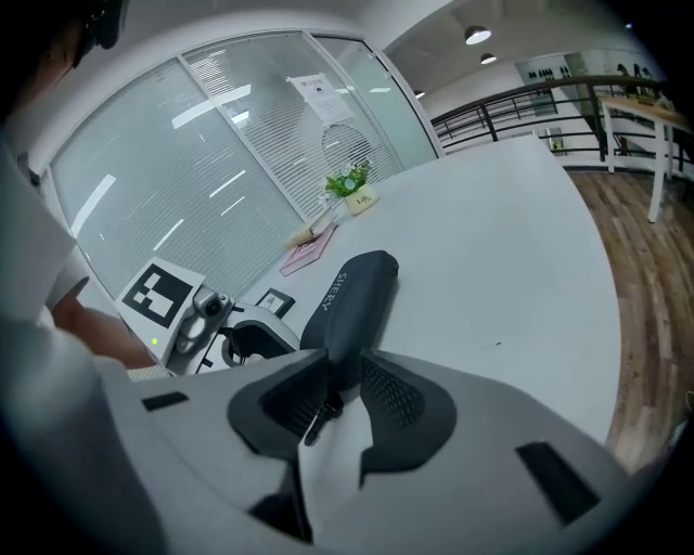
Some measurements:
Tell which is farther away: the surface at <243, 207> or the small potted plant @ <350, 179>. Answer in a sentence.
Answer:
From the camera's viewpoint, the farther of the surface at <243, 207> and the small potted plant @ <350, 179> is the surface at <243, 207>.
Say the depth of the surface at <349, 216>. Tell me briefly.
Answer:
The surface at <349, 216> sits 63.7 cm from the camera.
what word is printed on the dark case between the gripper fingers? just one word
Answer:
shery
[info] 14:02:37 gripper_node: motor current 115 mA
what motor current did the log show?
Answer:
115 mA
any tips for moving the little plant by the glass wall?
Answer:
grip it gently by the pot rather than the leaves, and keep it upright.
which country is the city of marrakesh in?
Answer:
morocco
I'd like to know the distance between the surface at <387, 195> and the small potted plant @ <350, 179>. Answer in a sentence.
Answer:
The distance from the surface at <387, 195> to the small potted plant @ <350, 179> is 14.9 cm.
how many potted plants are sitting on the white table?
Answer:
there's one potted plant on the table.
